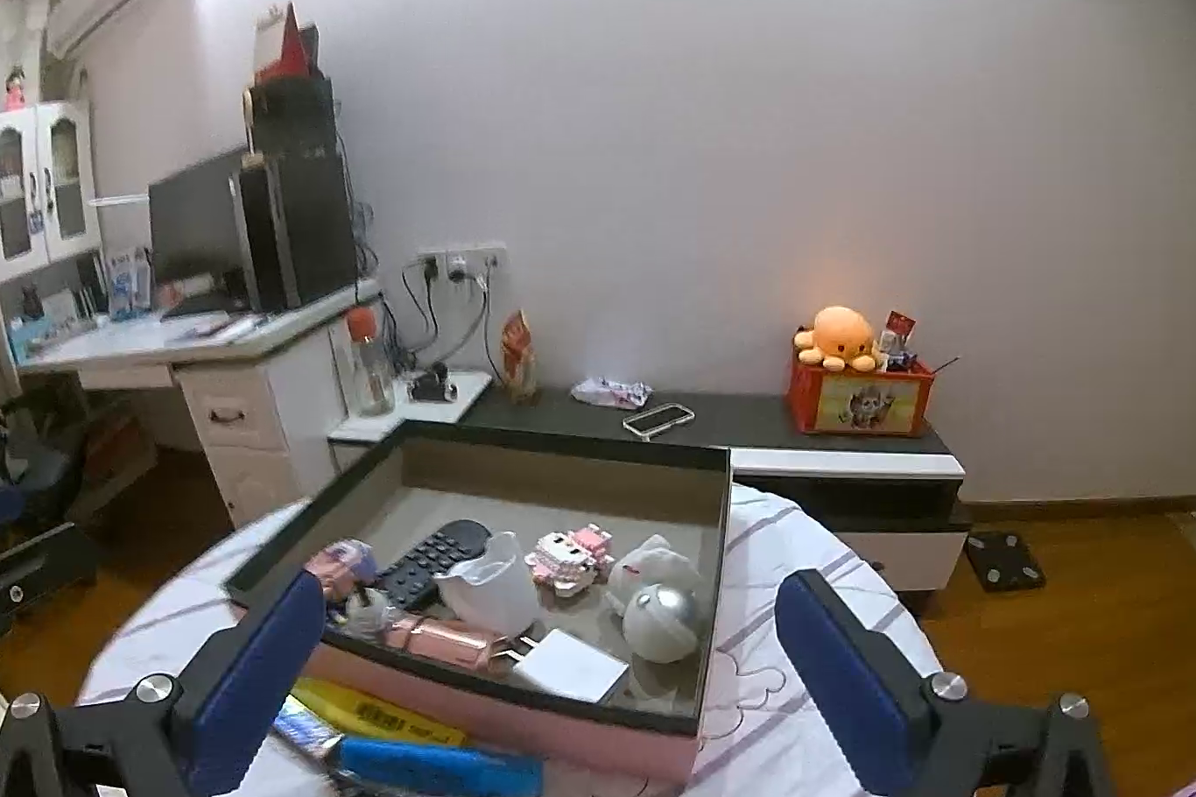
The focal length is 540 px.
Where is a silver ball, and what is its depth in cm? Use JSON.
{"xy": [663, 614], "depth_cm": 26.1}
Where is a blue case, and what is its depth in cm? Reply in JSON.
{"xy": [444, 767], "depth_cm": 21.1}
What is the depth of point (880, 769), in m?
0.057
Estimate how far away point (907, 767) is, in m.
0.051
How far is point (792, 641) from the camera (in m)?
0.096
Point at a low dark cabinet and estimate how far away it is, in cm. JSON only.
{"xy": [820, 434], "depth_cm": 110.3}
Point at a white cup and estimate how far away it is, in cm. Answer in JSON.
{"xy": [496, 592], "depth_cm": 28.2}
